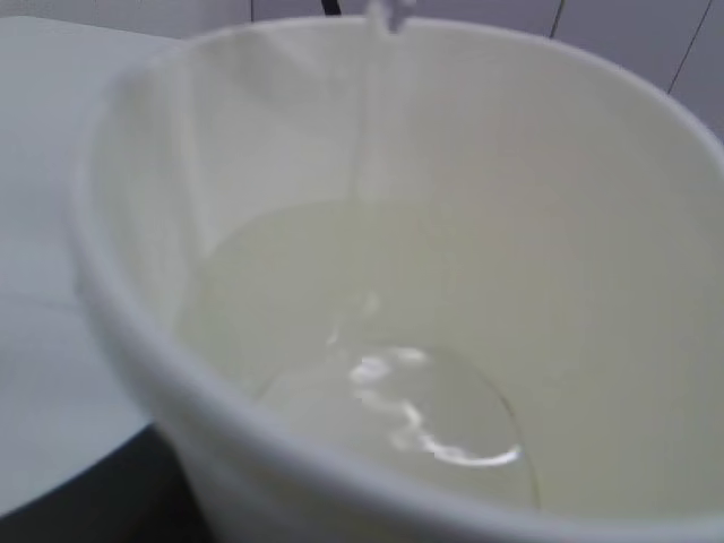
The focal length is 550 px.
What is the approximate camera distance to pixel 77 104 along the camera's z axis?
515 millimetres

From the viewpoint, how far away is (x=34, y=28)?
649 millimetres

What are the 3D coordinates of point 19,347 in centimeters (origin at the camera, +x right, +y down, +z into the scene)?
(-17.8, 4.9, 29.1)

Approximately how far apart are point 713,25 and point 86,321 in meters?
0.778

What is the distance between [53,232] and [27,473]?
177mm

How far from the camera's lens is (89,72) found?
57.1 centimetres

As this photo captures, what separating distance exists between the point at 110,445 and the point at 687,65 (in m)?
0.795

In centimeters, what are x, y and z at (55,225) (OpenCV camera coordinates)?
(-20.3, -1.8, 37.3)

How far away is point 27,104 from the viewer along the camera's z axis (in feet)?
1.652

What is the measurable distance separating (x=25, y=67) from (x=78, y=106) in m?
0.112

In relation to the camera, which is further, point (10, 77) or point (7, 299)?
point (10, 77)

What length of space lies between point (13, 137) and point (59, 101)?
74mm

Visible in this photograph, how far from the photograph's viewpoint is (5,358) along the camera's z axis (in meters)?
0.285

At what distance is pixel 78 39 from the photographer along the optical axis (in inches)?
25.21

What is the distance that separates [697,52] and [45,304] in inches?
30.96

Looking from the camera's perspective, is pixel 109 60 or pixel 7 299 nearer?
pixel 7 299

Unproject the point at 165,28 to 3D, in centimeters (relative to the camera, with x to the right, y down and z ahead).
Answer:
(-24.8, -28.4, 71.0)

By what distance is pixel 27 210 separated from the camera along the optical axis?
0.382 metres

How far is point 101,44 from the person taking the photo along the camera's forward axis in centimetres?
63.2

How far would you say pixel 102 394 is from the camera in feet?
0.901
